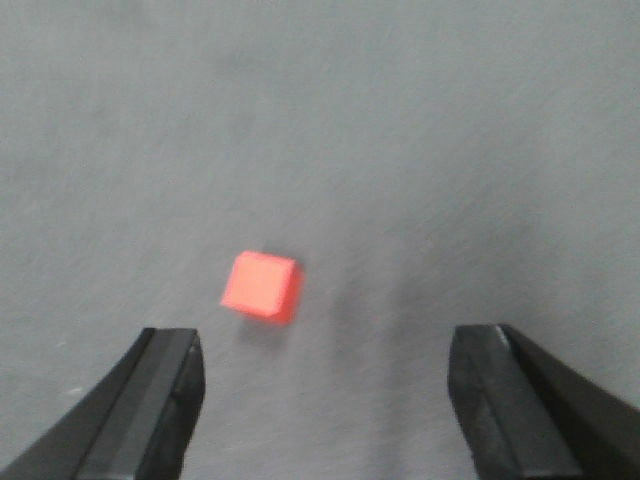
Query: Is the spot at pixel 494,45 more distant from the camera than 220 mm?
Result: yes
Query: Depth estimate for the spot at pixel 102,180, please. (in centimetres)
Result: roughly 39.8 cm
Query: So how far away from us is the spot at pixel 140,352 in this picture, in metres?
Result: roughly 0.104 m
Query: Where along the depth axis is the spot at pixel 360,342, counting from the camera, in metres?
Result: roughly 0.318 m
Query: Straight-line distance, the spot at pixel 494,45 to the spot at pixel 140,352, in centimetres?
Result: roughly 37.3 cm
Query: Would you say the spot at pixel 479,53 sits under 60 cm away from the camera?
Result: yes
